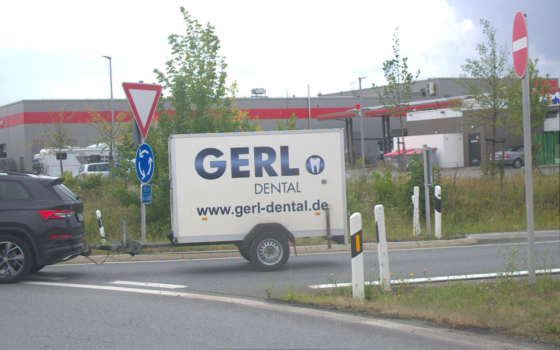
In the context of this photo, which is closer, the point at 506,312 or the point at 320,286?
the point at 506,312

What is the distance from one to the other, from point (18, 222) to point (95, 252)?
1.18 metres

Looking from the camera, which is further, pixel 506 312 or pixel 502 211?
pixel 502 211

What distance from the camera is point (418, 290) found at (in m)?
11.5

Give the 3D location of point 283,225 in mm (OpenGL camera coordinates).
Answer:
(77, -788, -14787)

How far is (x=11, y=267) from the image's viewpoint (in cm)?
1427

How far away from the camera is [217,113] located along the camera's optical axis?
1216 inches

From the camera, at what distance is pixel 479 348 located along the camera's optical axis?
8269 mm

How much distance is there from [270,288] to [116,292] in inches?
77.4

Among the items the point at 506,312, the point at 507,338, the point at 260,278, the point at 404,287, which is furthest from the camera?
the point at 260,278

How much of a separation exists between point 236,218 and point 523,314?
605cm

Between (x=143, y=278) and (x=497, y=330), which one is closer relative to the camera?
(x=497, y=330)

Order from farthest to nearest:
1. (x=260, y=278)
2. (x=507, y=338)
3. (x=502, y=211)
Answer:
(x=502, y=211) → (x=260, y=278) → (x=507, y=338)

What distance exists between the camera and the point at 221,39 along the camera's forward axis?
33283 millimetres

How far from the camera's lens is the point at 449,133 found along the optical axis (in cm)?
6545

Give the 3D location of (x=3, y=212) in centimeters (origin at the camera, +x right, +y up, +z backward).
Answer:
(-394, -58, -1438)

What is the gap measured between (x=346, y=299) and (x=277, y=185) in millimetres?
4083

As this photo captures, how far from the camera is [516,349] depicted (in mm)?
8131

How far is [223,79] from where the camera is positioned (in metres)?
33.3

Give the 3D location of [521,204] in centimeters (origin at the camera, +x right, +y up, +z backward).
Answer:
(732, -100, -3008)

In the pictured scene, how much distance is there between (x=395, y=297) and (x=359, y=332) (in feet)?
6.14

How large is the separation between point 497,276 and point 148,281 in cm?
486

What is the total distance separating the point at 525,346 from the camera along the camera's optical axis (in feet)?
27.0
